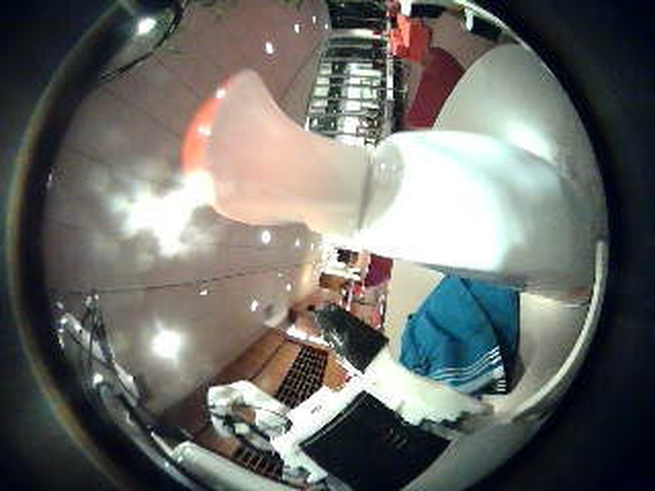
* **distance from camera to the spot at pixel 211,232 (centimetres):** 220.1
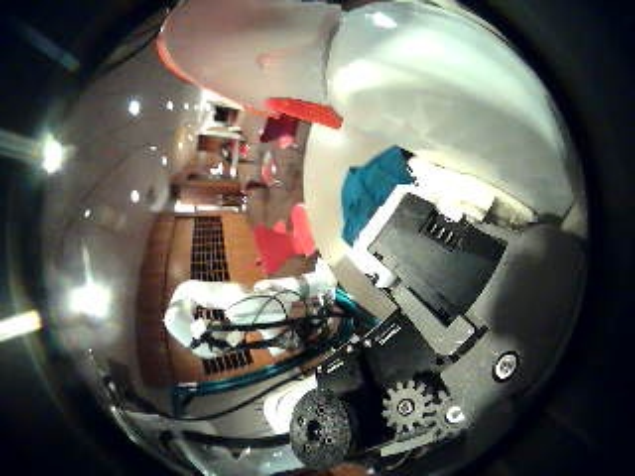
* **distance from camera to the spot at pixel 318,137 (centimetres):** 59.1
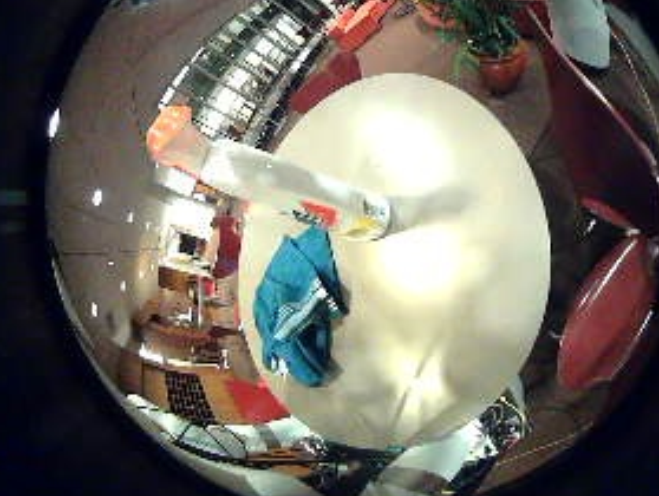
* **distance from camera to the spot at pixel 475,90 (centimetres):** 61.2
